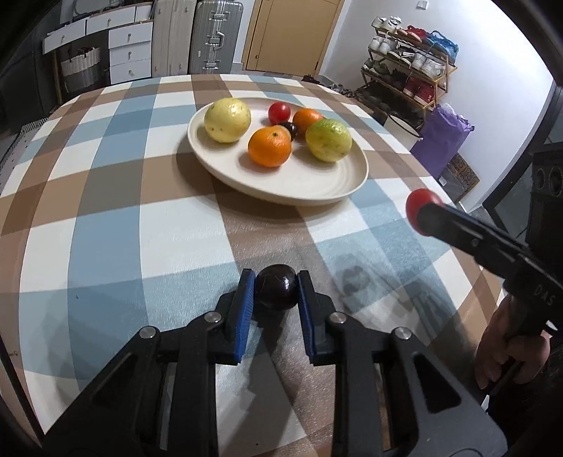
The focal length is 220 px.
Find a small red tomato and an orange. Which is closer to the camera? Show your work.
Small red tomato: at (279, 112), depth ≈ 23.6 cm
Orange: at (270, 146), depth ≈ 17.3 cm
Compare the depths: 17.3 < 23.6
Answer: orange
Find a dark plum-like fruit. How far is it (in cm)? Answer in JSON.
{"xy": [275, 291], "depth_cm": 10.9}
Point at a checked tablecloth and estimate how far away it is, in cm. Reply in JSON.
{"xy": [105, 246], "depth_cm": 11.3}
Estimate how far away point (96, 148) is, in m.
0.164
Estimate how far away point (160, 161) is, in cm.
17.2
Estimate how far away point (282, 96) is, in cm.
34.1
